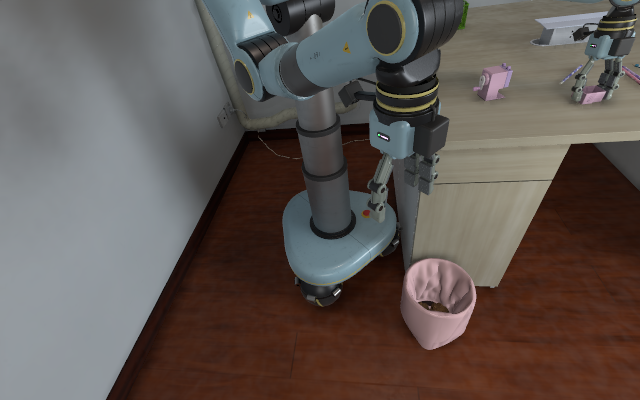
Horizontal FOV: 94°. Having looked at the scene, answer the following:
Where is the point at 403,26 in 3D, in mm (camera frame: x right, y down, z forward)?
(67, -140, 243)

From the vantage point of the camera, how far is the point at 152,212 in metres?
1.291

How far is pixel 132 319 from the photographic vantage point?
3.831 feet

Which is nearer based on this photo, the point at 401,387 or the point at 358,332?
the point at 401,387

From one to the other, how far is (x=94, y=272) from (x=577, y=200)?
2.125 metres

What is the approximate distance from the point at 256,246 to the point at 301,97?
1.211 m

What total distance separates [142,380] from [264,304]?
0.524 meters

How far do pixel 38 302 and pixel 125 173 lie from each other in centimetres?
50.0

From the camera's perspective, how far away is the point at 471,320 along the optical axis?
1157 mm

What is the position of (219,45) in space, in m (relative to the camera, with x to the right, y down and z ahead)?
(-0.595, -0.915, 1.782)

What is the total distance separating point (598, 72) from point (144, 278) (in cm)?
172.5

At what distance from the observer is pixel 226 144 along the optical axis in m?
1.988

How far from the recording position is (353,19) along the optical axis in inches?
11.34

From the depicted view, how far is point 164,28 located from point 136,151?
63.4 centimetres

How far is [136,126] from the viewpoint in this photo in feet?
3.987

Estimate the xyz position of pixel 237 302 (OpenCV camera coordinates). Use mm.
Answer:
(-369, 458, 1345)

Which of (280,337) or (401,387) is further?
(280,337)

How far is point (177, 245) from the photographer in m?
1.453

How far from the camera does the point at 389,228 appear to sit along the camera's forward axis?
120.9 centimetres

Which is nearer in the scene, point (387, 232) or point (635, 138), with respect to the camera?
point (635, 138)

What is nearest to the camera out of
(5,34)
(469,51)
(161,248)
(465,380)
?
(5,34)

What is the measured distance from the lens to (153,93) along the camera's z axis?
4.323 feet

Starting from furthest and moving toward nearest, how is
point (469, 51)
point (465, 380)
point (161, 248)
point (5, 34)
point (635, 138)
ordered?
point (161, 248) > point (469, 51) > point (465, 380) > point (5, 34) > point (635, 138)
